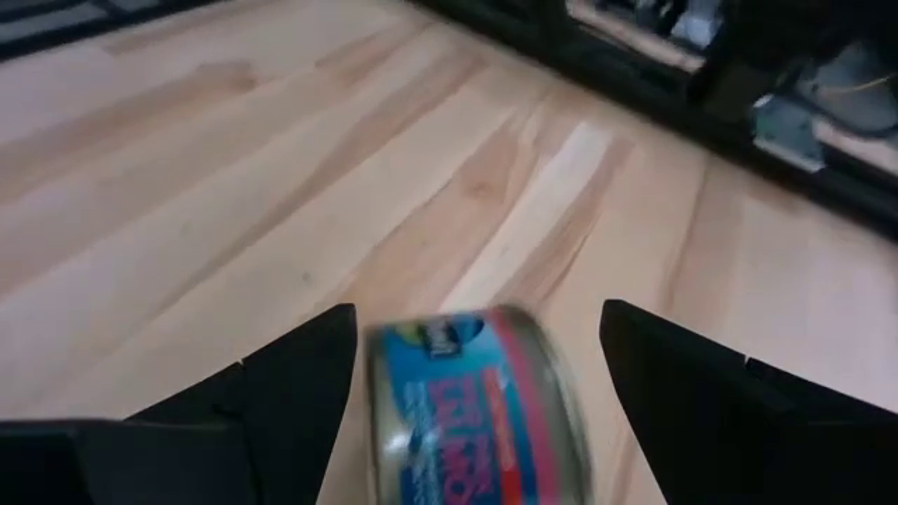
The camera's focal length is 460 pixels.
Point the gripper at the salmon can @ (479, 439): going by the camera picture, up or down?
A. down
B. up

A.

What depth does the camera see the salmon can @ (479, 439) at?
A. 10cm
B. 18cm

A.

